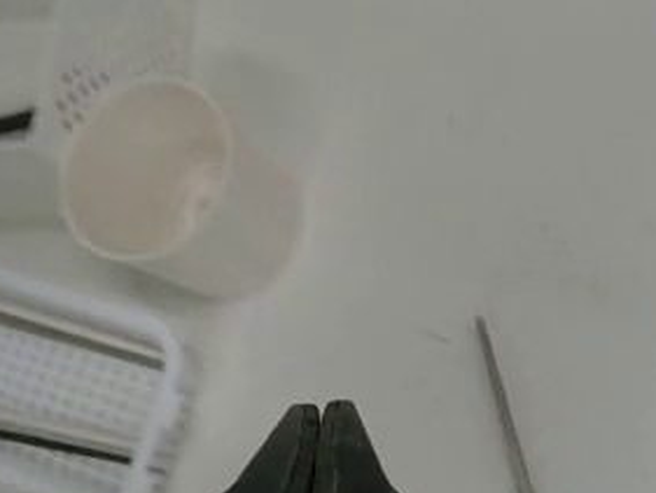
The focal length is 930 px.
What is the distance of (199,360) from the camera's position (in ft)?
1.390

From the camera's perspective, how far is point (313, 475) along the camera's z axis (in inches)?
4.20

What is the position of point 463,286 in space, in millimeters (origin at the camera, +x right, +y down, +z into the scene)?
(58, 17, 392)

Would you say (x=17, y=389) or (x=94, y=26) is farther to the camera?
(x=17, y=389)

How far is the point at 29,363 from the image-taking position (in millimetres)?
451

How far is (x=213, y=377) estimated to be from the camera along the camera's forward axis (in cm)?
41.9

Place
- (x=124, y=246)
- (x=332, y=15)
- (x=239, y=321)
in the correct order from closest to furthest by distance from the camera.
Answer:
(x=124, y=246), (x=239, y=321), (x=332, y=15)

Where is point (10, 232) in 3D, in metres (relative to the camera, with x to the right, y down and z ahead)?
(-0.163, -0.007, 0.480)

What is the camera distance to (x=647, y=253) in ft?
1.213

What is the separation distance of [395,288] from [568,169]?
3.52 inches

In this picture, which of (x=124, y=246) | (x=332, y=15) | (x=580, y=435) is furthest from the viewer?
(x=332, y=15)

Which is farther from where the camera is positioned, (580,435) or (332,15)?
(332,15)

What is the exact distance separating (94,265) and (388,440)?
6.85 inches

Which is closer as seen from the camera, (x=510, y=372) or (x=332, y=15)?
(x=510, y=372)

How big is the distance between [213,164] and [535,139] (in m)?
0.150

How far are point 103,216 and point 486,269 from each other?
0.163 metres

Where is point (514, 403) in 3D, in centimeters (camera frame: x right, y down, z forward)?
(7.6, 6.4, 37.0)

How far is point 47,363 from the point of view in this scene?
1.469ft

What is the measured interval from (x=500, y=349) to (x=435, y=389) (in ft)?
0.105

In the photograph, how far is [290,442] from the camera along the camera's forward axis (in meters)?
0.120

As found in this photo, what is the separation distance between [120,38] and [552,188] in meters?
0.200

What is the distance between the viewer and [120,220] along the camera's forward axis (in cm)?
40.2

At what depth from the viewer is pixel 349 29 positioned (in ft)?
1.471
